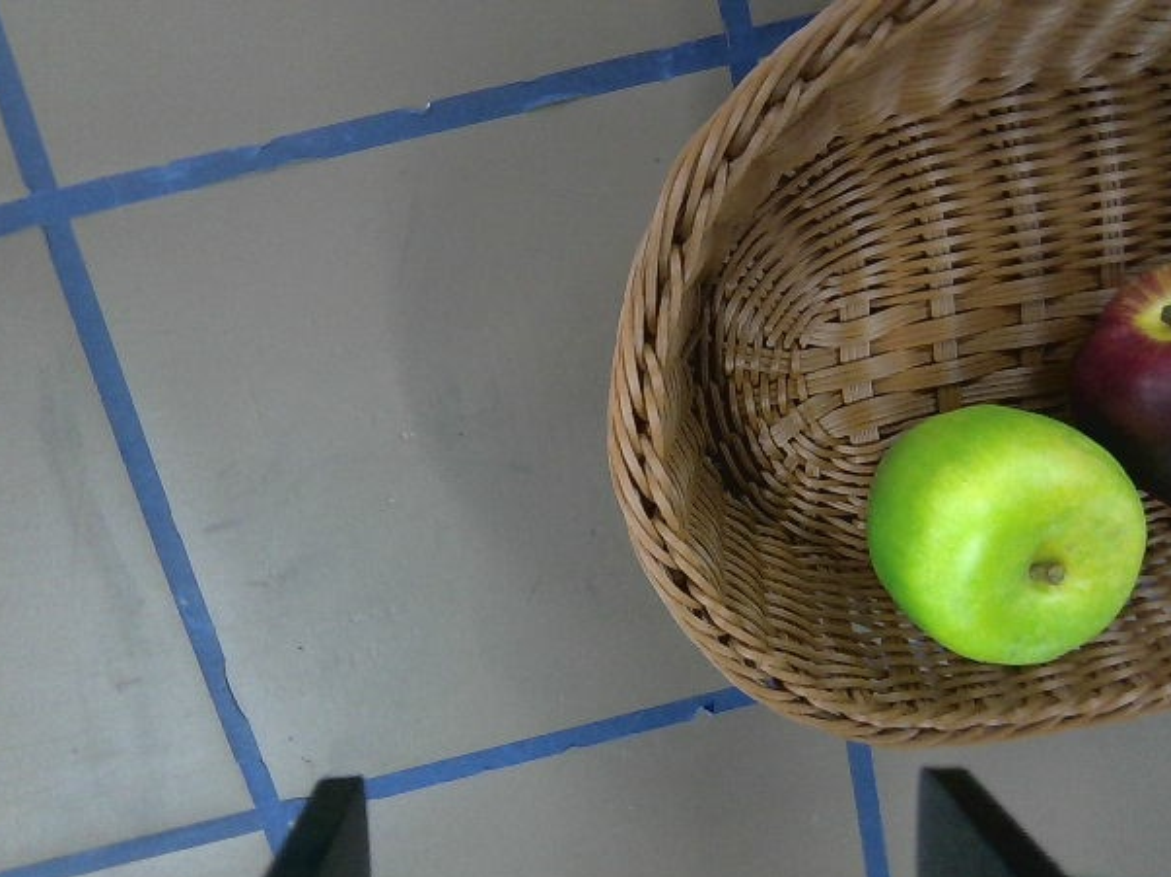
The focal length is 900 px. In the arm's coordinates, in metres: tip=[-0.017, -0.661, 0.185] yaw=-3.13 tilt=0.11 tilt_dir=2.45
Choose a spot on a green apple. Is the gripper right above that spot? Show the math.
Green apple: at (1006, 533)
Spot straight below the gripper: (562, 533)
Gap right in the image ~ 0.129 m
Gap up in the image ~ 0.015 m
Image right, in the arm's axes = (cos(yaw), sin(yaw)) = (cos(-3.13), sin(-3.13)) = (-1.000, -0.012)
Image up, in the arm's axes = (-sin(yaw), cos(yaw)) = (0.012, -1.000)
Move = gap right * image right + gap up * image up = 0.129 * (-1.000, -0.012) + 0.015 * (0.012, -1.000) = (-0.129, -0.017) m
Goal = tip + move = (-0.017, -0.661) + (-0.129, -0.017) = (-0.146, -0.678) m
Length of the move = sqrt((-0.129)**2 + (-0.017)**2) = 0.130 m
Lined up (within 0.02 m)? 0.130 >= 0.02, so no
